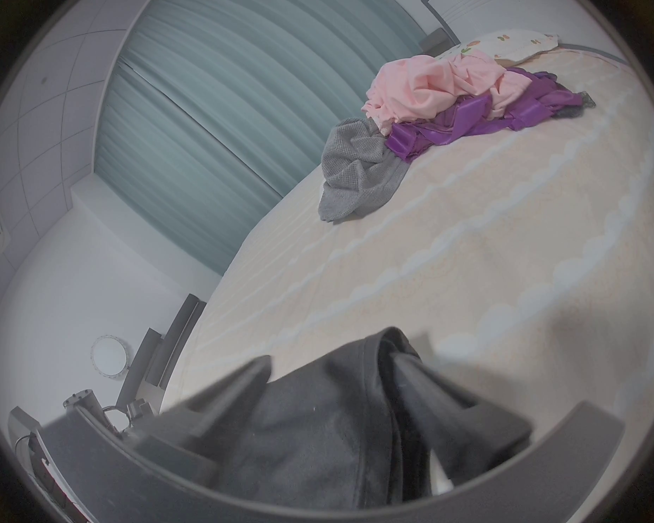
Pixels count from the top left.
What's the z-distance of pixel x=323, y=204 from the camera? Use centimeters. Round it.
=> 30 centimeters from the camera.
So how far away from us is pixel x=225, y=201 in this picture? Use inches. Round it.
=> I'd say 63 inches.
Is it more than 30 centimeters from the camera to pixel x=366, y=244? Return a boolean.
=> false
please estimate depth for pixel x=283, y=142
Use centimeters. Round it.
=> Looks like 124 centimeters.
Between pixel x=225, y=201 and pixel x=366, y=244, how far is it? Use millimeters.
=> About 1837 millimeters.
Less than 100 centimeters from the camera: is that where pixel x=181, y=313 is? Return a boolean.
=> false
